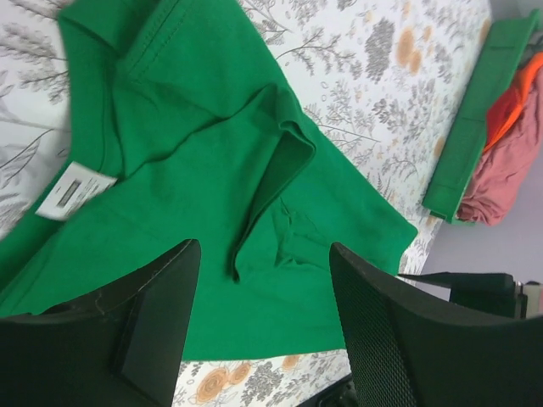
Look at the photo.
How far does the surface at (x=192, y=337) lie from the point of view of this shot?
Its depth is about 10.9 inches.
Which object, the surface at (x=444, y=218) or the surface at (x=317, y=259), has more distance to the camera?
The surface at (x=444, y=218) is the farther one.
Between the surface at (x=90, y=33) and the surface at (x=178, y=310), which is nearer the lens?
Closer: the surface at (x=178, y=310)
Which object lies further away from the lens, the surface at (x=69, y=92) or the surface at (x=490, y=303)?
The surface at (x=490, y=303), it's more distant.
